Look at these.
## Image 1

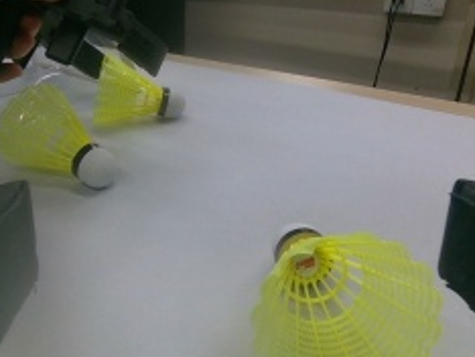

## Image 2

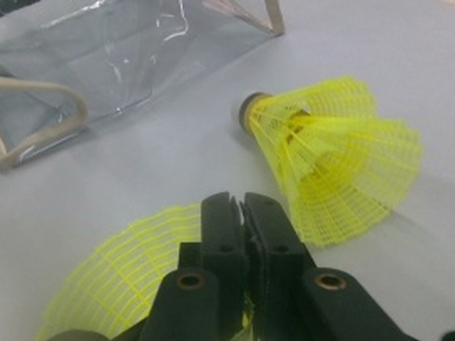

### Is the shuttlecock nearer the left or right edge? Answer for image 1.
Left

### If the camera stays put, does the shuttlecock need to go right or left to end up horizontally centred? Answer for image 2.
Left

